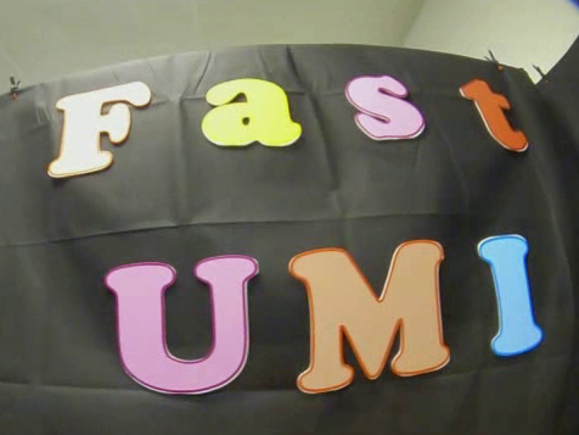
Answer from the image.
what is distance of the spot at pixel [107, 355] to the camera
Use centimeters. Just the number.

61.8

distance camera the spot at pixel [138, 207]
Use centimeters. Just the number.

77.5

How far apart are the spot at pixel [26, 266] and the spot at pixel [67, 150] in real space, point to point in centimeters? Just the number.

36.2

